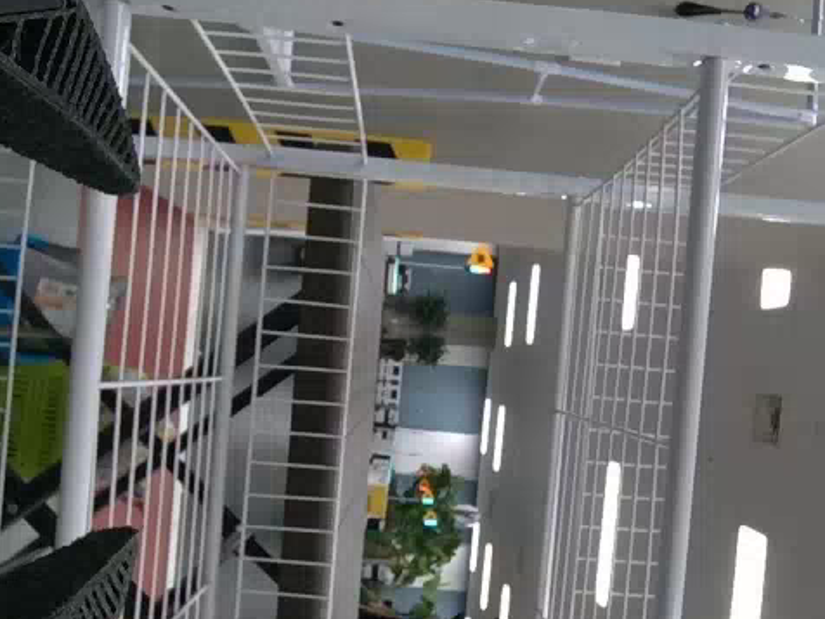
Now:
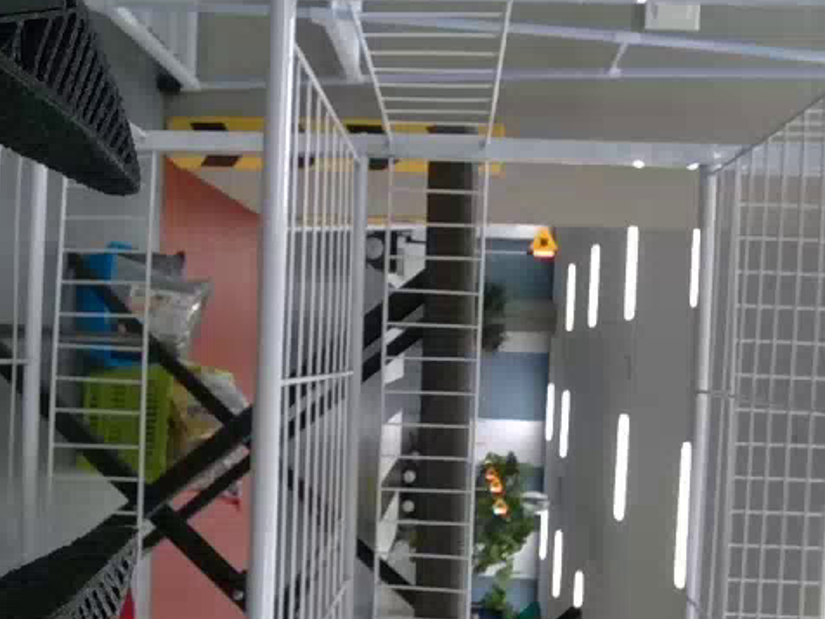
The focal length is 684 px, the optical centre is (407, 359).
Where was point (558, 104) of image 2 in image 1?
[485, 127]
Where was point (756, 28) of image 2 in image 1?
[673, 68]
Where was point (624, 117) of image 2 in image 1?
[547, 143]
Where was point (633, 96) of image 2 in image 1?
[556, 123]
